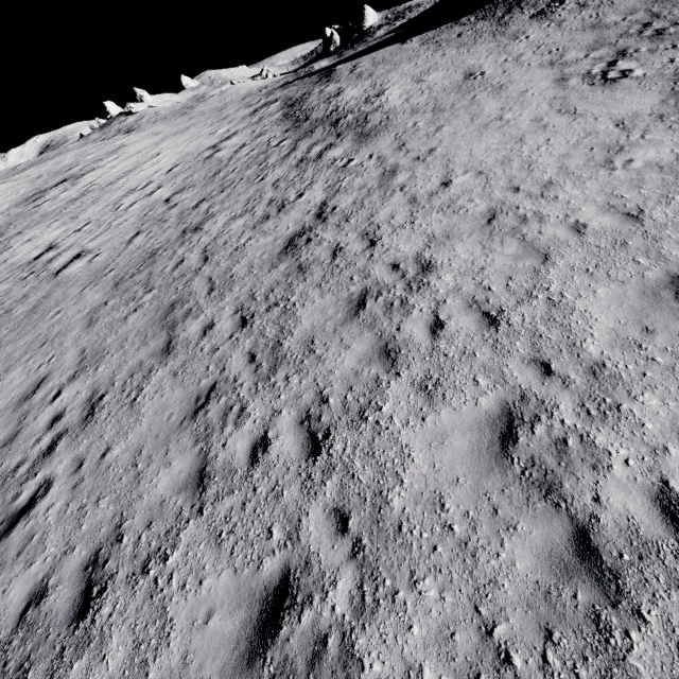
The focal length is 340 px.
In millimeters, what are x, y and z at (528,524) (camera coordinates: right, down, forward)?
(2423, 2369, 4344)

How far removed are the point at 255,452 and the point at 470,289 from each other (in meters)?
5.48

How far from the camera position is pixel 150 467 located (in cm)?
651

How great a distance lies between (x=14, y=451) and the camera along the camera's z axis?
794 cm

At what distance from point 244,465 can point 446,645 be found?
3817 millimetres

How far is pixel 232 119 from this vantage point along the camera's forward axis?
24359mm

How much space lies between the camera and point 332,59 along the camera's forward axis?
33.5 meters

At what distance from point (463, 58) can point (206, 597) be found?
78.6 ft

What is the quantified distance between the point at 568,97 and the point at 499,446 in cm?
1336

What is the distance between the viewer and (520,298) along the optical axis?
6.77 meters

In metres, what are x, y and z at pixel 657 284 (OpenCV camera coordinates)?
(5.74, -0.99, 6.13)

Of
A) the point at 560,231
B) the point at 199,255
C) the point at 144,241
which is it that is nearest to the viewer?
the point at 560,231

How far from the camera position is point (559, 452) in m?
4.81

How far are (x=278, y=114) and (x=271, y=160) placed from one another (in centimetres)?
800

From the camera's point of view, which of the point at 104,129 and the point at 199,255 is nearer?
the point at 199,255

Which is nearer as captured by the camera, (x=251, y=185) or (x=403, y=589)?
(x=403, y=589)

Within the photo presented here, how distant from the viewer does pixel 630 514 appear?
4.13m

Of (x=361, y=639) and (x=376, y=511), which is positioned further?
(x=376, y=511)

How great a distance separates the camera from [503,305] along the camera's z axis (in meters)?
6.79

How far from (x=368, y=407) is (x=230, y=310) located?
16.7 feet

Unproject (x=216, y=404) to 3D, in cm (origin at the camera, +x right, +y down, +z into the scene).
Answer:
(-257, 137, 712)

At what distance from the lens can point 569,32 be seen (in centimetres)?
1597

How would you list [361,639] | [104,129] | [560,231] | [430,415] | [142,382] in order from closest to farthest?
[361,639] → [430,415] → [560,231] → [142,382] → [104,129]
